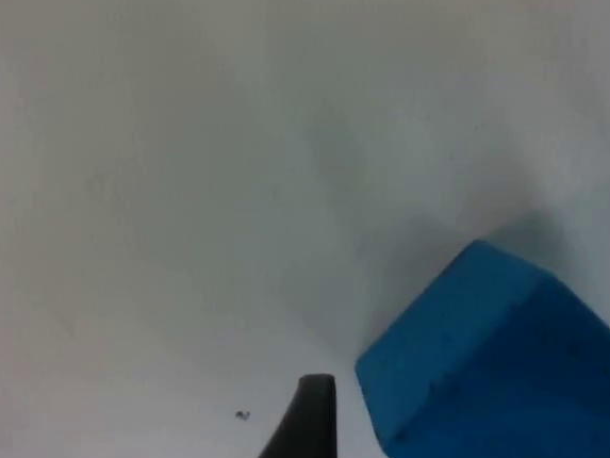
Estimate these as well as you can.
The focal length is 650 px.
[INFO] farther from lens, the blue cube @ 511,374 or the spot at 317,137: The spot at 317,137
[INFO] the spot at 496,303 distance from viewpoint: 13.4 cm
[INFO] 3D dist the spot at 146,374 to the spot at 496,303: 9.7 cm
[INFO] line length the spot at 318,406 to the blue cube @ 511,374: 4.6 cm
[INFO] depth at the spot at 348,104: 17.2 cm
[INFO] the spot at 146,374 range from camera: 17.9 cm
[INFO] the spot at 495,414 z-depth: 12.7 cm
